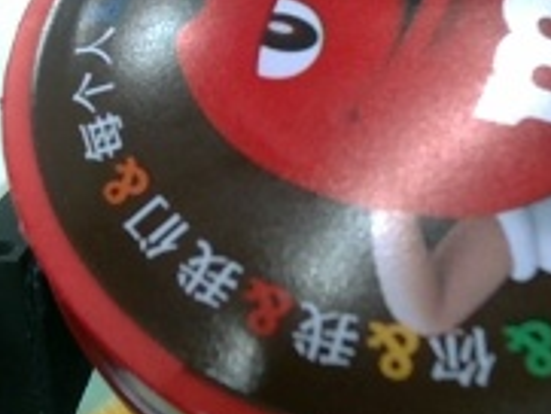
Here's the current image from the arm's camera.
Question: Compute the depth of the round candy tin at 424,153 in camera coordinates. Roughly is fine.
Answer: 0.07 m

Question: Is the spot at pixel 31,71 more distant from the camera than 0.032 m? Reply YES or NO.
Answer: YES

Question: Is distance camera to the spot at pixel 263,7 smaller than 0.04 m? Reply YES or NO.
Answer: NO

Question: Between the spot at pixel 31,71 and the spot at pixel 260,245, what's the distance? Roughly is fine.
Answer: 0.03 m

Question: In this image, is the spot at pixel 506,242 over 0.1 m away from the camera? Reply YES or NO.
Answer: NO

